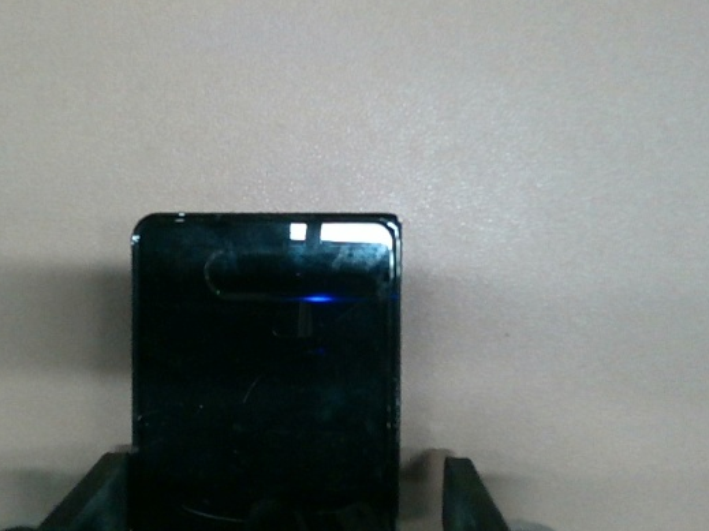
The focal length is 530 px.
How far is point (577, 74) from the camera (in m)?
0.148
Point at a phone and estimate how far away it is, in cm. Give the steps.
Pixel: (267, 313)
Endpoints: (134, 406), (398, 408)
Size in the image = √((398 - 134)² + (408 - 406)²) = 264 px
Actual size ≈ 7.0 cm
Distance = focal length · actual size / size in the image = 530 · 7.0 / 264 = 14.1 cm
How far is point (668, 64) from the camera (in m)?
0.148
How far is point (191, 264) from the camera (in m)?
0.137
